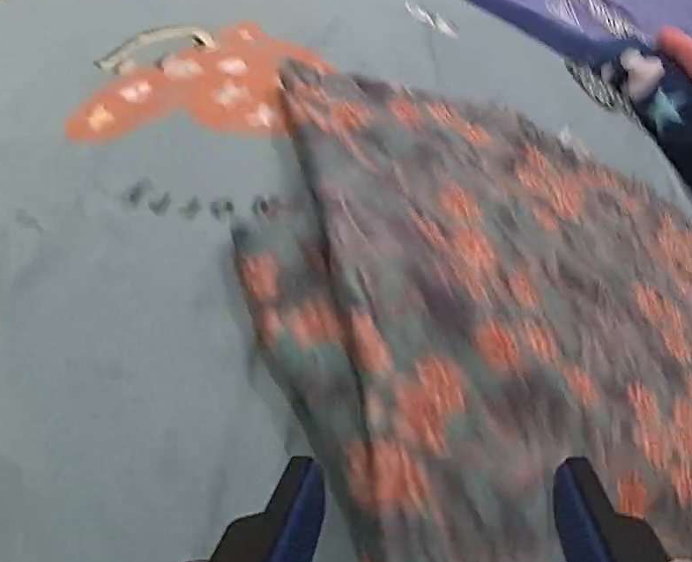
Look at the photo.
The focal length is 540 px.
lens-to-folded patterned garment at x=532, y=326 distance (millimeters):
194
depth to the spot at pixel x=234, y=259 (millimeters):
196
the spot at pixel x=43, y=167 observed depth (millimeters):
230
